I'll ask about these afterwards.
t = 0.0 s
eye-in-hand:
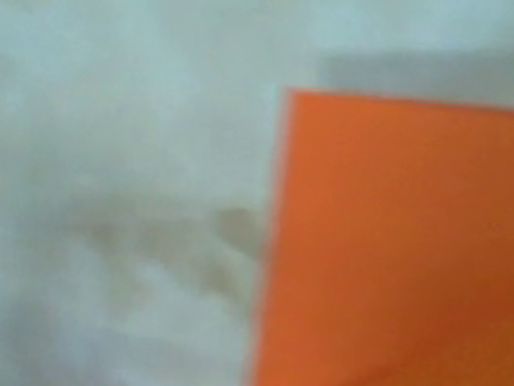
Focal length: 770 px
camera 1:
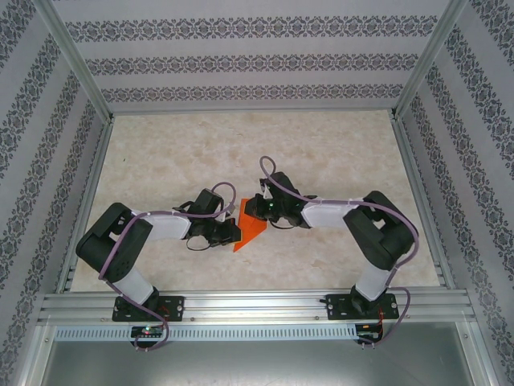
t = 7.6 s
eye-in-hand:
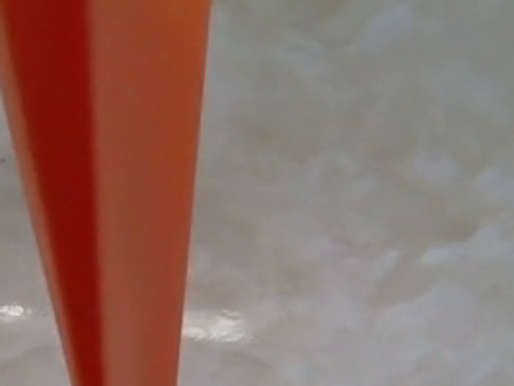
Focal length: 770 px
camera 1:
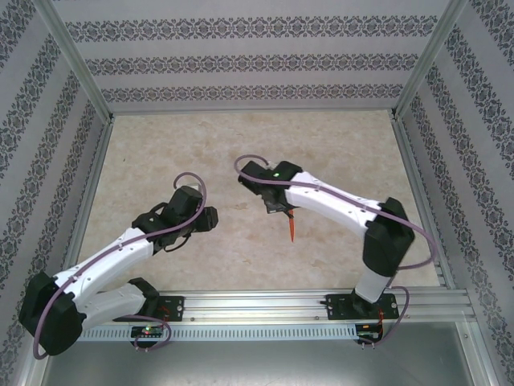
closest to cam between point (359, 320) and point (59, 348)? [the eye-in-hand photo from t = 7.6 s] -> Point (59, 348).
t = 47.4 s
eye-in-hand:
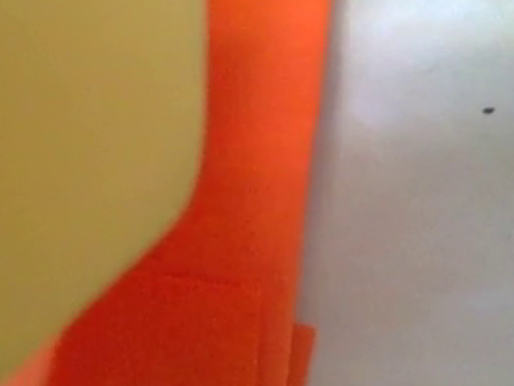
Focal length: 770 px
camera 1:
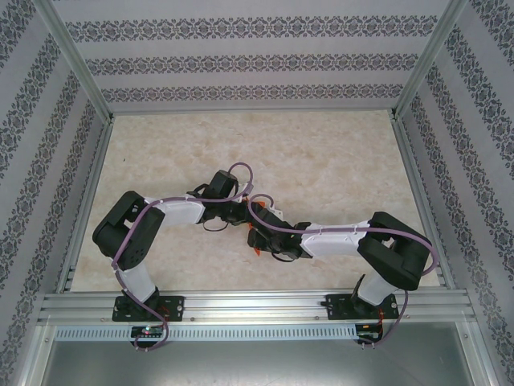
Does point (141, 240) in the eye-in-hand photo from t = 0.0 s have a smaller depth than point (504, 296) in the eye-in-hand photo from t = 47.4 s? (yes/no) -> No.
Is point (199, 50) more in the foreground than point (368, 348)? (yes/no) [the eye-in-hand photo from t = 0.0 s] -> No.
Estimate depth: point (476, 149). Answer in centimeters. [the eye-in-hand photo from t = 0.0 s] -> ~10.9 cm.
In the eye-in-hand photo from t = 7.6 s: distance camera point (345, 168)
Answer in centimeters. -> ~26.7 cm.
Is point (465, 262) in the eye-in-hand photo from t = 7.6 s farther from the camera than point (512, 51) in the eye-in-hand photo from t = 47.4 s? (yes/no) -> Yes.
